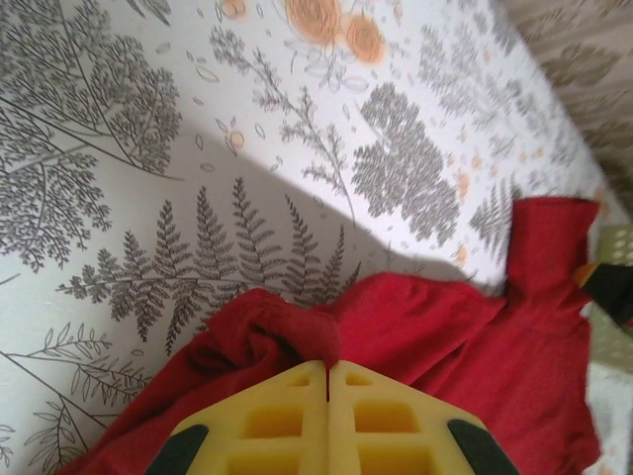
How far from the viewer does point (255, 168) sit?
19.8 cm

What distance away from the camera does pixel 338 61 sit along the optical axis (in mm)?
230

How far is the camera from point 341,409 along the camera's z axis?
6.8 centimetres

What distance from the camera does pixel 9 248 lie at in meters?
0.137

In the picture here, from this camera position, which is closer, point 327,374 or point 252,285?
point 327,374

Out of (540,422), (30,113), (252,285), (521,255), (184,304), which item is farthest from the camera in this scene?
(540,422)

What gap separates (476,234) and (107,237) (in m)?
0.282

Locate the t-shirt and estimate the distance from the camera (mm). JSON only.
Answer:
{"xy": [445, 357], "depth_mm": 281}

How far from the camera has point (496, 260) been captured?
35.4 centimetres

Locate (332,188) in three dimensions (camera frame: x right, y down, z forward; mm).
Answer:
(8, -30, 230)

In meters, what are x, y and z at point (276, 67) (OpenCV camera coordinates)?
(-0.023, -0.090, 0.203)

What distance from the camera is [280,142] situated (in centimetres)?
20.6

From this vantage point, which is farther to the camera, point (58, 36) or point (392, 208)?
point (392, 208)

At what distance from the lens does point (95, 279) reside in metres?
0.154

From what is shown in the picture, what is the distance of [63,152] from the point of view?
0.479ft

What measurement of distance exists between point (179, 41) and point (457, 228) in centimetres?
23.9

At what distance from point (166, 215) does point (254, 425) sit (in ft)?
0.400

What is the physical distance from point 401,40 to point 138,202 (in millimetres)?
206
